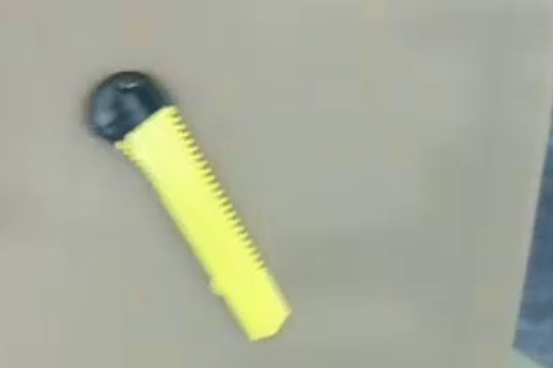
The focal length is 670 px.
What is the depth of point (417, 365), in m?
0.355
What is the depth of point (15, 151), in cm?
29.9
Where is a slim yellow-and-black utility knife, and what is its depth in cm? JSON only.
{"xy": [135, 116], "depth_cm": 29.0}
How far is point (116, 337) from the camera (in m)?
0.329
